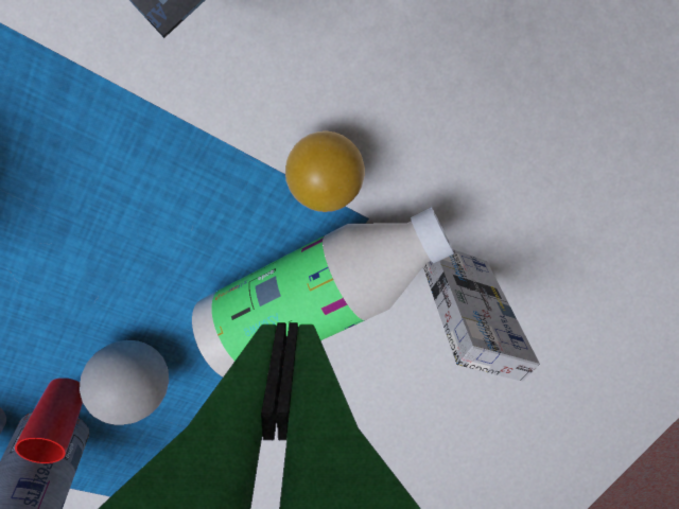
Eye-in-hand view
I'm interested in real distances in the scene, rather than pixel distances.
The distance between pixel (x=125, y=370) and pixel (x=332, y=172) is 19.4 centimetres.
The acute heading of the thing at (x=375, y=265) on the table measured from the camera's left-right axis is 29°.
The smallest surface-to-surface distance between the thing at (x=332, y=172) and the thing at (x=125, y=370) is 15.9 centimetres.
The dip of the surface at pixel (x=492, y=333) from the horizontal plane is 90°.
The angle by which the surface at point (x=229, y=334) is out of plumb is 53°.
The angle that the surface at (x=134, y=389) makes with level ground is 47°.
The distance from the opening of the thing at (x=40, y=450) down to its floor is 4.6 centimetres.
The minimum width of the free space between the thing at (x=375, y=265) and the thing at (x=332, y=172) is 1.6 centimetres.
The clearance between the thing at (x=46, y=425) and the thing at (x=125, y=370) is 2.9 centimetres.
